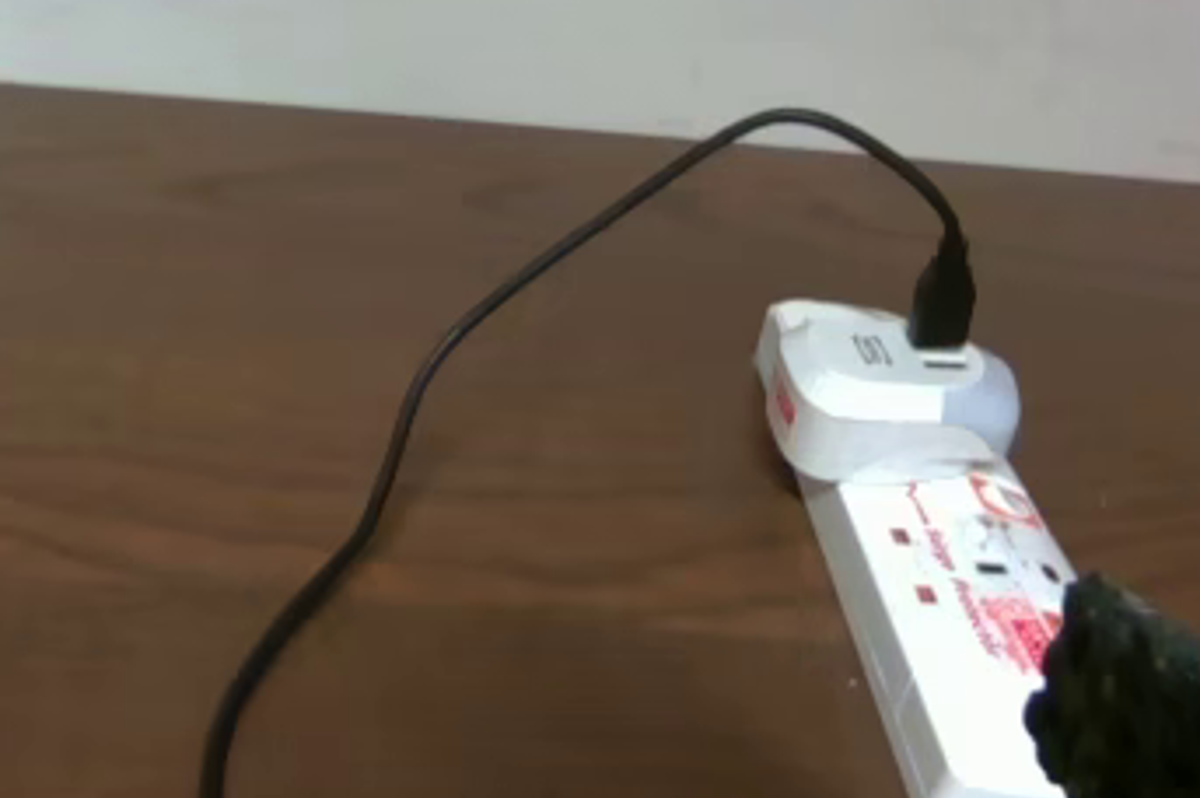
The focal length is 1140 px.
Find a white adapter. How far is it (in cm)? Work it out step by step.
Position in the image: (893, 418)
Edges: (841, 605), (1044, 529)
Span in pixels = √((1044 - 841)² + (605 - 529)²) = 217 px
True span ≈ 6.3 cm
Distance from the camera = focal length × true span / span in pixels = 1140 × 6.3 / 217 = 33.1 cm
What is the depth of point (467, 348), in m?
0.430
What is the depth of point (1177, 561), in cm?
35.8
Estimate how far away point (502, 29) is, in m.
0.591
